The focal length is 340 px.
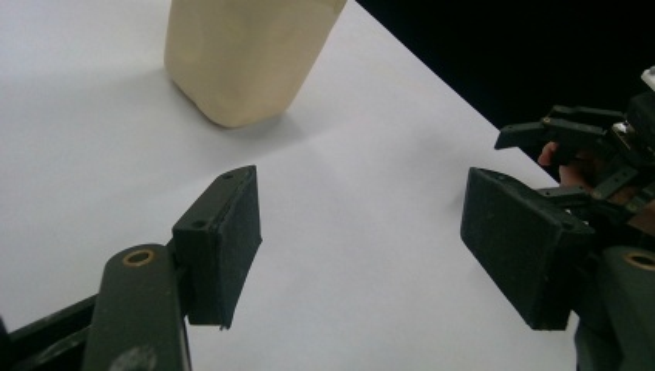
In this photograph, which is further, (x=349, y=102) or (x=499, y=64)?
(x=499, y=64)

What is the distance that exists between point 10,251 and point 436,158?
351mm

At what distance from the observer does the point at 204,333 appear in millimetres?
163

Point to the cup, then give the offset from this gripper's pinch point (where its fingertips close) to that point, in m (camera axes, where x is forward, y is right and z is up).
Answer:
(241,53), offset (0.086, -0.061, 0.080)

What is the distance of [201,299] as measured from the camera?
74 mm

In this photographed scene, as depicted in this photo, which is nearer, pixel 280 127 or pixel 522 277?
pixel 522 277

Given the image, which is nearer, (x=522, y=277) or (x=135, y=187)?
(x=522, y=277)

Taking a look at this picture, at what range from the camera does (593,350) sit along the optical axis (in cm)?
6.4

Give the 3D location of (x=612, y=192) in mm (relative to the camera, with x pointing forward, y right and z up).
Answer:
(277, 238, -6)

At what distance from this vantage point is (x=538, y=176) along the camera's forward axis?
0.472m

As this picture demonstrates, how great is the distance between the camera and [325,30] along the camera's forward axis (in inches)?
8.85

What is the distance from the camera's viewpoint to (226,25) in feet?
0.632

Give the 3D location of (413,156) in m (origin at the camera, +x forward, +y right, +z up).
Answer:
(0.353, 0.090, 0.030)

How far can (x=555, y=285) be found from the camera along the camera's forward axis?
0.238 feet

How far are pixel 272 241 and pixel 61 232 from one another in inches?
4.25

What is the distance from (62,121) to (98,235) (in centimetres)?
7.9

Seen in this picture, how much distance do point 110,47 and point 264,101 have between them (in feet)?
0.404

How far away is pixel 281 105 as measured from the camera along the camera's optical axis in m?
0.273
